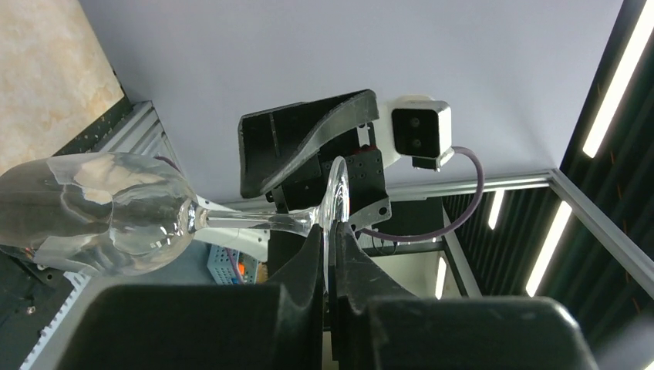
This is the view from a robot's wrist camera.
Input: Let me know the depth of the spot at pixel (516, 338). (Unit: mm) Tell me briefly.
Output: Depth: 31 millimeters.
Input: Let me know the depth of the spot at pixel (200, 91). (Unit: mm) Tell me briefly.
Output: Depth: 700 millimeters.
Input: Let me know the depth of the spot at pixel (192, 176). (Unit: mm) Tell me briefly.
Output: Depth: 833 millimeters.
